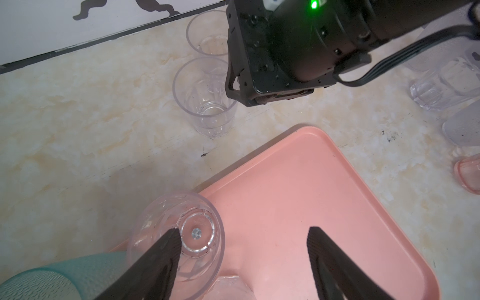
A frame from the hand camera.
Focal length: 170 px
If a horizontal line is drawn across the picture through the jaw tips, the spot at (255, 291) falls below it.
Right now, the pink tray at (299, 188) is 7.2 inches from the gripper tips.
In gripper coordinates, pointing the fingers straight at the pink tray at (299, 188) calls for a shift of 3.5 inches to the right and 3.3 inches down.
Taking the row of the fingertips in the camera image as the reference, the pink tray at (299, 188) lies above it.
